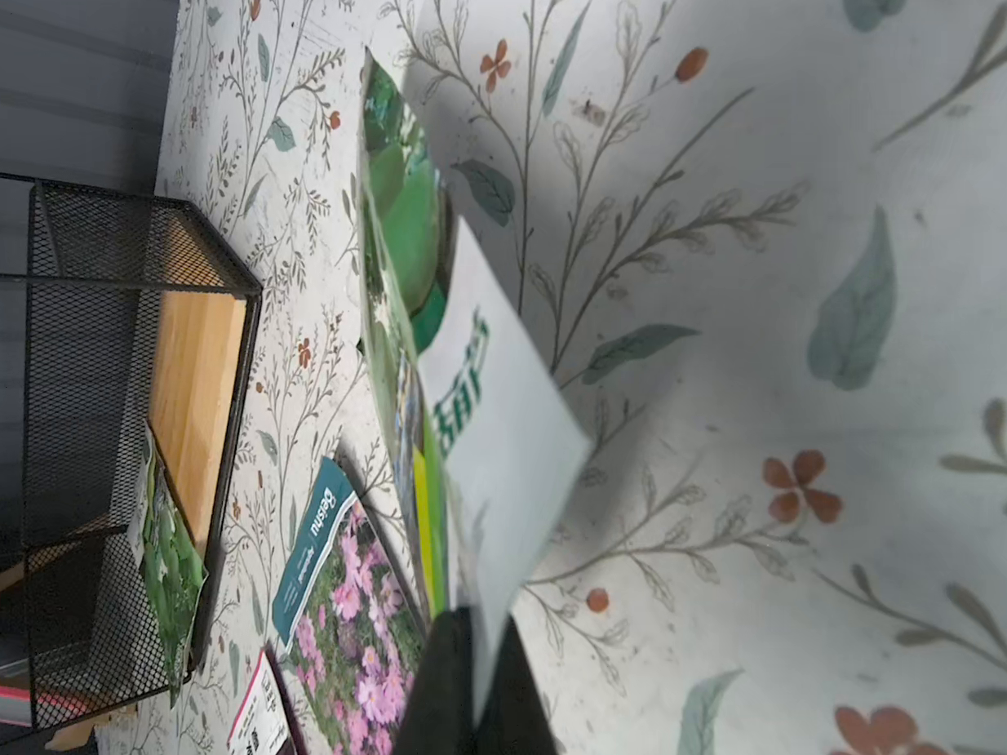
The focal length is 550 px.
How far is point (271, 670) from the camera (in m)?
0.312
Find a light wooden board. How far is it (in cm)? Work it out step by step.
Position in the image: (201, 319)
Opposite edges: (180, 506), (205, 294)
Span in pixels = sqrt((205 - 180)^2 + (506 - 294)^2) = 213 px
Physical span: about 15.0 cm
Depth = focal length * physical span / span in pixels = 550 * 15.0 / 213 = 38.7 cm
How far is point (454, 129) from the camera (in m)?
0.195
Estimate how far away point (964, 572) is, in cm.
9.4
